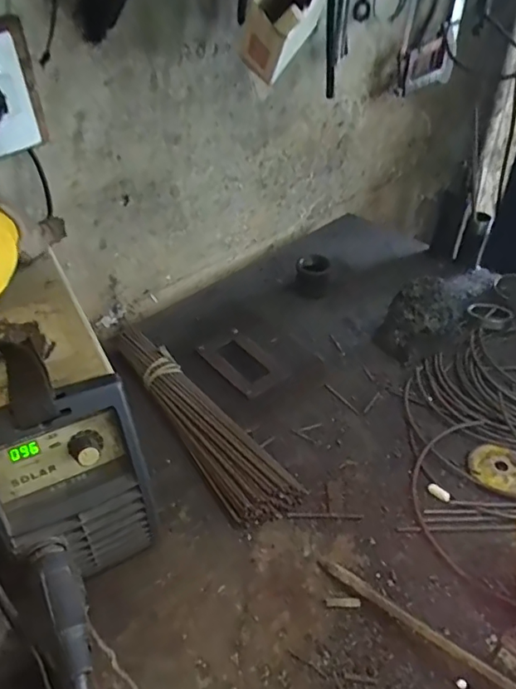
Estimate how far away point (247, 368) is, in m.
0.78
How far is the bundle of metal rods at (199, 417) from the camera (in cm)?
69.6
